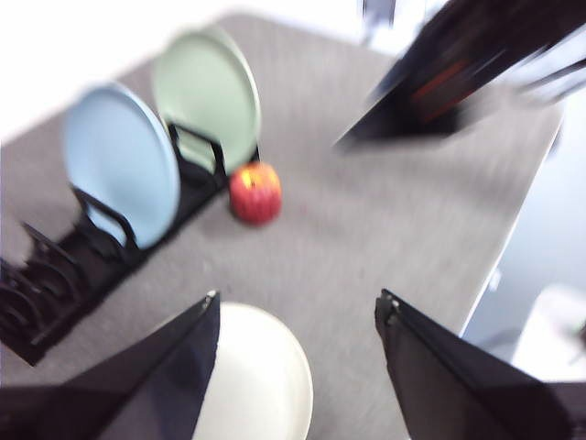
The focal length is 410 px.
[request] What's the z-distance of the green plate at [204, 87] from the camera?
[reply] approx. 0.603m
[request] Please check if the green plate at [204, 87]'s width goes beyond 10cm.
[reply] yes
